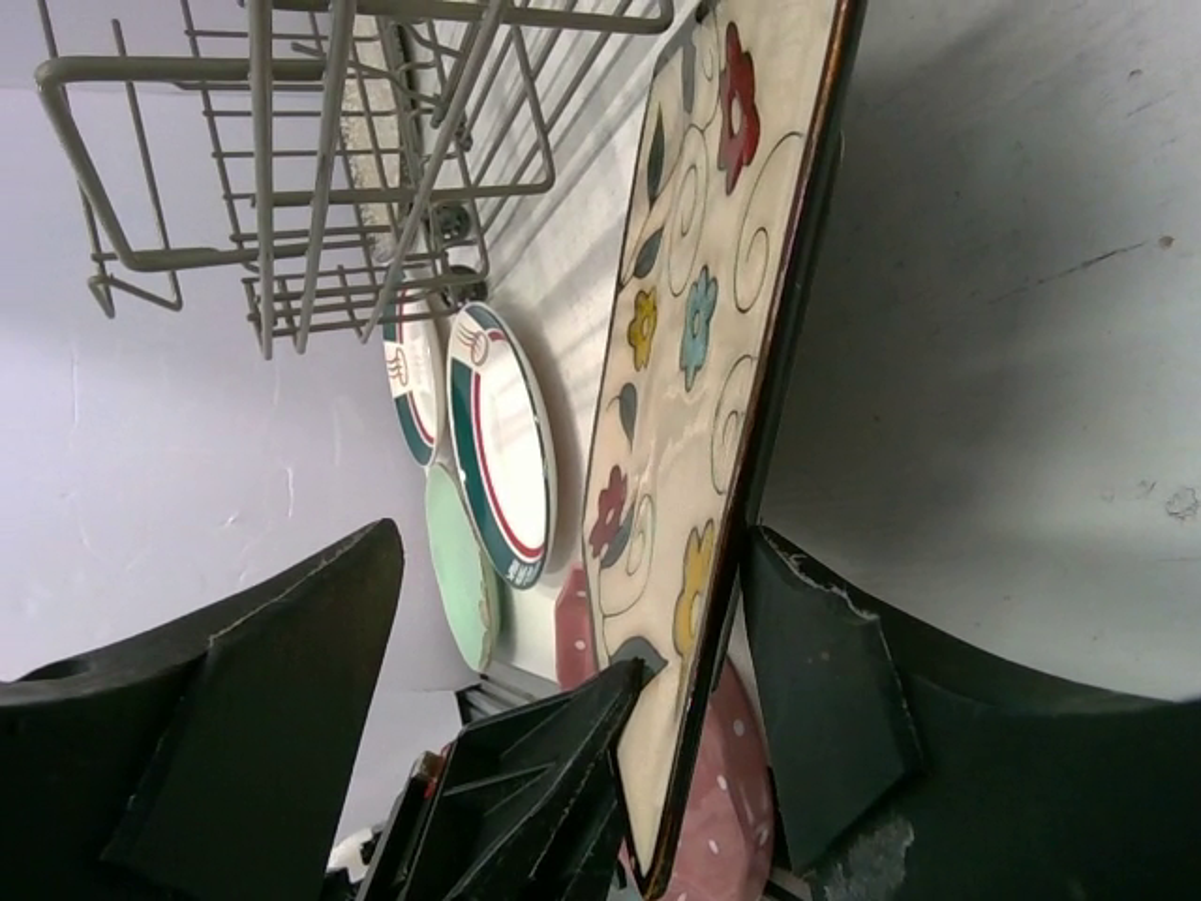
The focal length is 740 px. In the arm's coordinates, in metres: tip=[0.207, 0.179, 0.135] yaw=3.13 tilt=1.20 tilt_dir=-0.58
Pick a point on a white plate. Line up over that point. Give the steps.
White plate: pixel (498, 413)
Going straight down, the gripper lands at: (713, 514)
Error right in the picture ≈ -0.382 m
Error up in the picture ≈ -0.093 m (measured parallel to the ground, though from here the point appears above the landing spot)
Picture right, in the arm's axes = (cos(yaw), sin(yaw)) = (cos(3.13), sin(3.13)) = (-1.000, 0.012)
Picture up, in the arm's axes = (-sin(yaw), cos(yaw)) = (-0.012, -1.000)
Move = error right × picture right + error up × picture up = -0.382 × (-1.000, 0.012) + (-0.093) × (-0.012, -1.000) = (0.383, 0.088) m
Goal = tip + move = (0.207, 0.179) + (0.383, 0.088) = (0.590, 0.267) m
Distance to move = √(0.383² + 0.088²) = 0.393 m
Lined up already (within 0.02 m)? 0.393 ≥ 0.02, so no
